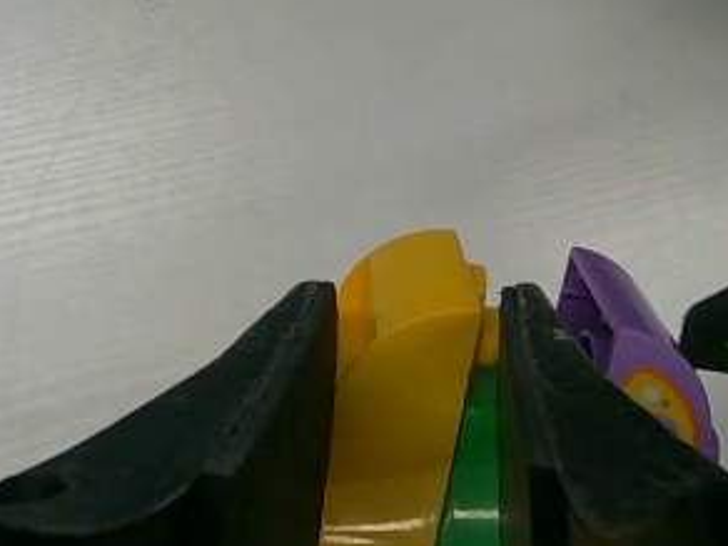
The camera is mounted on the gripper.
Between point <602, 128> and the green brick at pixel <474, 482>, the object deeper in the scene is point <602, 128>.
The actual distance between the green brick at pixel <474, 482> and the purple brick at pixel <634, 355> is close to 3 cm.
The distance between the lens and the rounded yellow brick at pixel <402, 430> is 15 cm.
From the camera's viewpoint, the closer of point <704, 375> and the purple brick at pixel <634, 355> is the purple brick at pixel <634, 355>.
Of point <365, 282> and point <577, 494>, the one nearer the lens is point <577, 494>.
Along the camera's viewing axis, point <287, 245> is 34 cm out.
